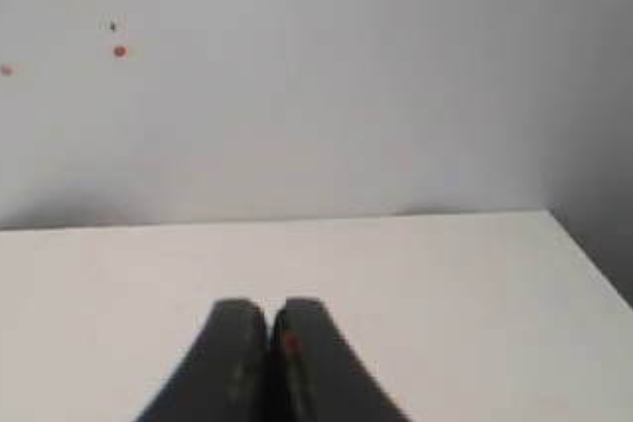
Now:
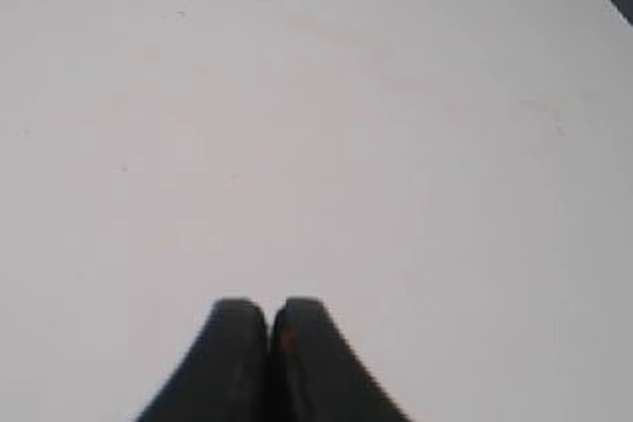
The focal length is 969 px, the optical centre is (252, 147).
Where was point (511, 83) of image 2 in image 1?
[525, 382]
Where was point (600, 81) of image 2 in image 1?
[614, 379]
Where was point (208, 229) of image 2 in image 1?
out of view
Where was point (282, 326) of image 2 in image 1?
on the gripper
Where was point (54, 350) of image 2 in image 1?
out of view
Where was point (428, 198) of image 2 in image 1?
out of view
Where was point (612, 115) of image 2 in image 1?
[629, 417]
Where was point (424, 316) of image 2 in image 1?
out of view
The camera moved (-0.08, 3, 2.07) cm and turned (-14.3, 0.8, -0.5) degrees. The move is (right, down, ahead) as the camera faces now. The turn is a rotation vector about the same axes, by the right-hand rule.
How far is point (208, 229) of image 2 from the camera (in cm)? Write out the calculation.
In image 1: out of view, so can't triangulate
Depth ≈ 44.6 cm
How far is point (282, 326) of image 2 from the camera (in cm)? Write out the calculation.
In image 1: it moves with the camera, so can't triangulate
Depth ≈ 11.0 cm
